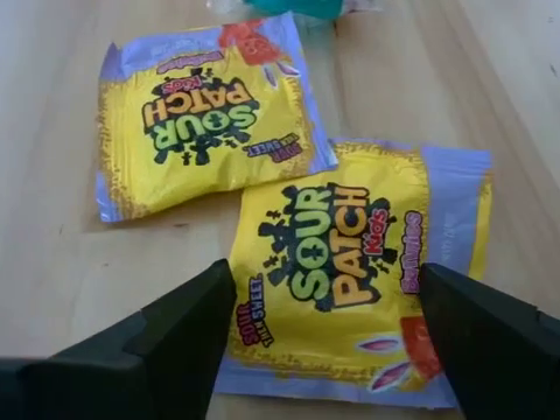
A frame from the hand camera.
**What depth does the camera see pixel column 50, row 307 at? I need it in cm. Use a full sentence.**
The estimated depth of pixel column 50, row 307 from the camera is 10.8 cm.

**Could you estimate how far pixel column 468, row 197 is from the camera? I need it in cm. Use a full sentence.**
In camera coordinates, pixel column 468, row 197 has a depth of 11.4 cm.

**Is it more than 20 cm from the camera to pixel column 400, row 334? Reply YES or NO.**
NO

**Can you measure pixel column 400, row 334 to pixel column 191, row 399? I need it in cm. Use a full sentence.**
Measured in 3D, the distance from pixel column 400, row 334 to pixel column 191, row 399 is 5.4 cm.

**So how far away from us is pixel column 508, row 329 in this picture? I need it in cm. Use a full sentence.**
From the look of it, pixel column 508, row 329 is 6.7 cm from the camera.

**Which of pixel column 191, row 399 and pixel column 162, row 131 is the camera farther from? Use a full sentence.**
Of pixel column 191, row 399 and pixel column 162, row 131, the camera is farther from pixel column 162, row 131.

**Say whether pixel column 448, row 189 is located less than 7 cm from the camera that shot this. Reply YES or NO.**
NO

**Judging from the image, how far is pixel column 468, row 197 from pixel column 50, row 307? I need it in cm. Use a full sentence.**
The distance from pixel column 468, row 197 to pixel column 50, row 307 is 12.7 cm.

